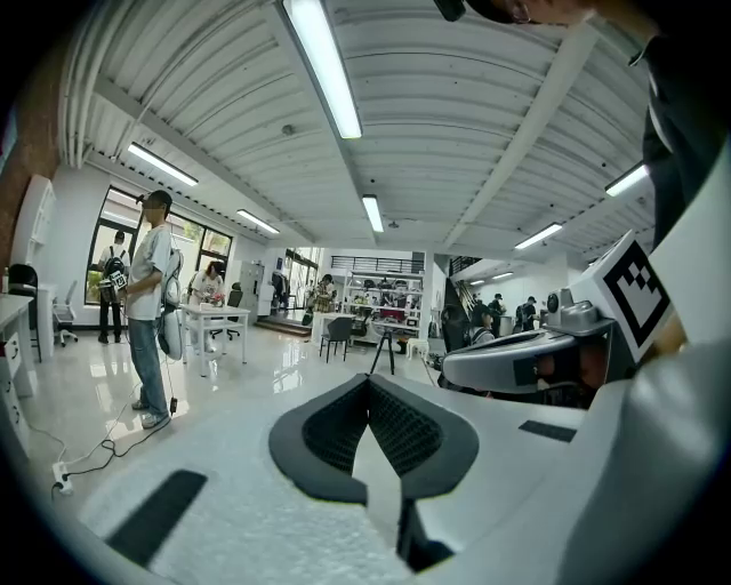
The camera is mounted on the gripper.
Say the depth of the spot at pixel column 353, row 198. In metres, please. 2.83 metres
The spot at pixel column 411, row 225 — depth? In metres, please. 3.66 metres
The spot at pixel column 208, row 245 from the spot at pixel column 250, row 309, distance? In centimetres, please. 215 centimetres
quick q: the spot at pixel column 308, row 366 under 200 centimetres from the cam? no
